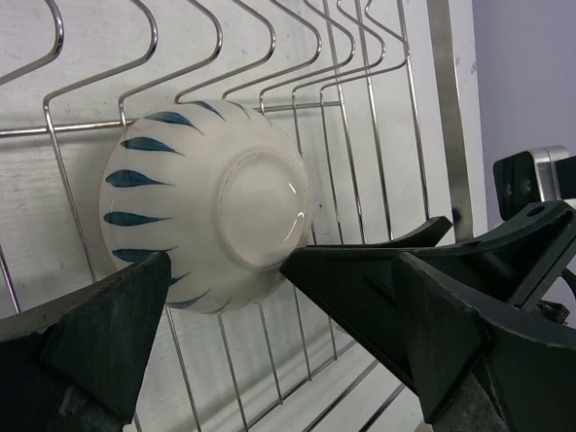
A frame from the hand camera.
Please report the distance between the lens and the spot at pixel 275,92. Use centimeters.
28.2 centimetres

I want to know how far the spot at pixel 254,249 is from the camera. Use centimeters.
16.7 centimetres

Give the depth of the spot at pixel 67,93 relative to the camera. Use centimeters.
18.8 centimetres

From where this photo was taken, how far away is the spot at pixel 289,74 in centimeters?
29.2 centimetres

how far between the spot at pixel 3,78 and the spot at pixel 67,93
Use centimeters.
2.5 centimetres

